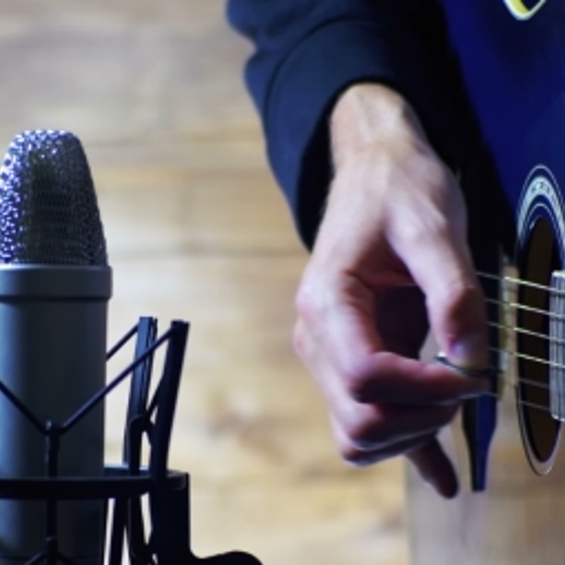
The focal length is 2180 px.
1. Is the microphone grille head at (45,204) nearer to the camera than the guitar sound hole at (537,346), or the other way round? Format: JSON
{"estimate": "microphone grille head"}
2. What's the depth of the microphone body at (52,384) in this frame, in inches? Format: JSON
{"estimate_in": 29.0}
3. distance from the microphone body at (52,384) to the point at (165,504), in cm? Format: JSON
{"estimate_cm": 5.6}
